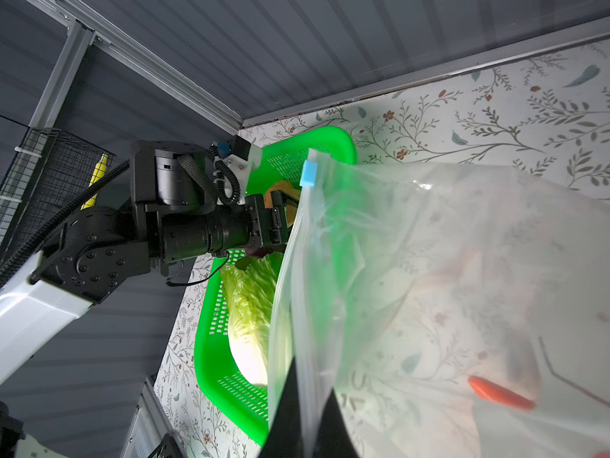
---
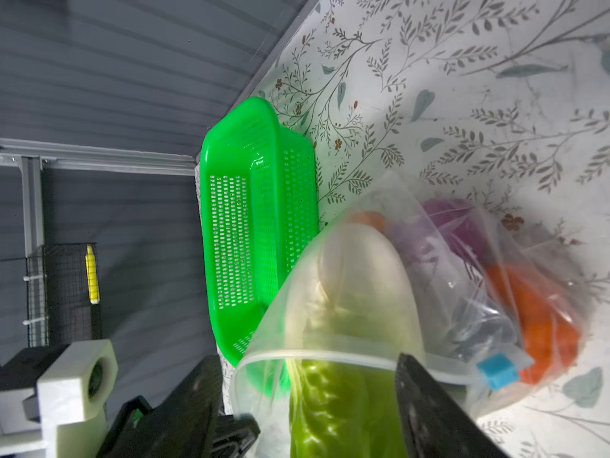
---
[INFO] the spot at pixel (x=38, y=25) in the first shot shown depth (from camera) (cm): 49.9
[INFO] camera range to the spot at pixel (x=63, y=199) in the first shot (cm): 54.5
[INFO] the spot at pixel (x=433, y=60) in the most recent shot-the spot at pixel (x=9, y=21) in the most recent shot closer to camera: spot at pixel (x=433, y=60) in the most recent shot
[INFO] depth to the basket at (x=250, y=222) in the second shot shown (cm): 53.7
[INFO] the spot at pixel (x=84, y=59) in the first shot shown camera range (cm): 55.1
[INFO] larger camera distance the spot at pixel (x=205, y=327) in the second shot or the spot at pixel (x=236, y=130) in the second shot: spot at pixel (x=205, y=327) in the second shot
